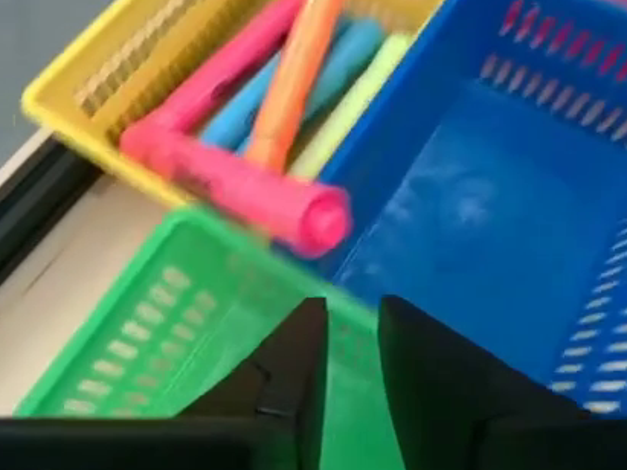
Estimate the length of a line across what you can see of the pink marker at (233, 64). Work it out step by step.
Real size ≈ 1.7 cm
Endpoints: (220, 50), (246, 78)
Size in the image = √((246 − 220)² + (78 − 50)²) = 38 px
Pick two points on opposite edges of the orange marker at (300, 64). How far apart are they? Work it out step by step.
Real size ≈ 1.5 cm
Endpoints: (282, 58), (317, 71)
Size in the image = √((317 − 282)² + (71 − 58)²) = 37 px
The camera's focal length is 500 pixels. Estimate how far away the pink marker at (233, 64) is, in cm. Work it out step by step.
Distance from the camera = focal length × real size / size in the image = 500 × 1.7 / 38 = 22.4 cm
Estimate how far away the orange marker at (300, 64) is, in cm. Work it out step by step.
Distance from the camera = focal length × real size / size in the image = 500 × 1.5 / 37 = 20.3 cm
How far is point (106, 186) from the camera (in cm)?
22.7
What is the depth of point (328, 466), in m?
0.174
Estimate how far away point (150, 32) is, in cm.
20.6
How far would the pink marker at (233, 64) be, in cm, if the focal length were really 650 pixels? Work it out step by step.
Distance from the camera = focal length × real size / size in the image = 650 × 1.7 / 38 = 29.1 cm
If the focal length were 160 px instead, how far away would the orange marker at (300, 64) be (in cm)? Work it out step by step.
Distance from the camera = focal length × real size / size in the image = 160 × 1.5 / 37 = 6.5 cm
